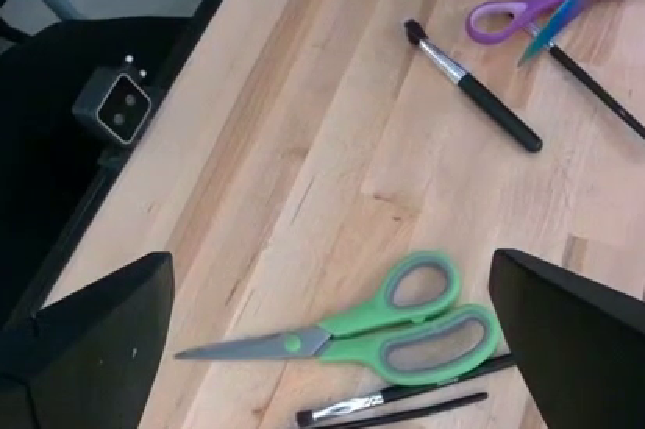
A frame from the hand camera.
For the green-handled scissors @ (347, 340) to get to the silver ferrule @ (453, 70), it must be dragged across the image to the right.
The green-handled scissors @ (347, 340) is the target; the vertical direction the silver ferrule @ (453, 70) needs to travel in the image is down.
